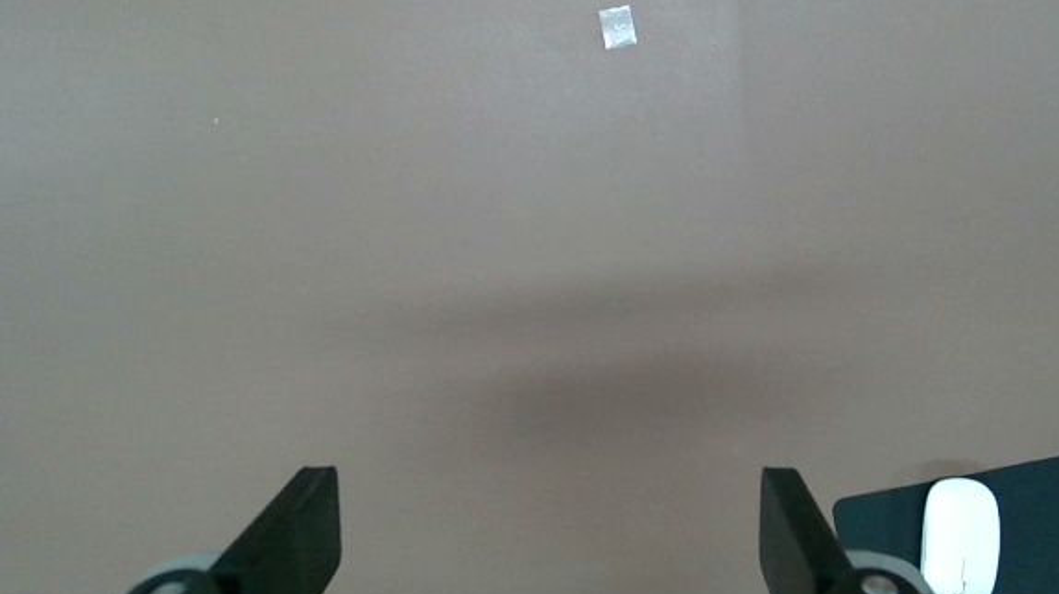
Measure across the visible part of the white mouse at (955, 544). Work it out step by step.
Physical size ≈ 5.7 cm
Opposite edges: (923, 544), (999, 544)
Size in the image = 999 - 923 = 76 px
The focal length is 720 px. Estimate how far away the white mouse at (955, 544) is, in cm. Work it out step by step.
Depth = focal length · physical size / size in the image = 720 · 5.7 / 76 = 54.0 cm
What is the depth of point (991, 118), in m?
0.551
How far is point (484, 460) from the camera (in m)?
0.593
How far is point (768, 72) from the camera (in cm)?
55.3
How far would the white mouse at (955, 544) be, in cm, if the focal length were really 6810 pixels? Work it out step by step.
Depth = focal length · physical size / size in the image = 6810 · 5.7 / 76 = 510.8 cm
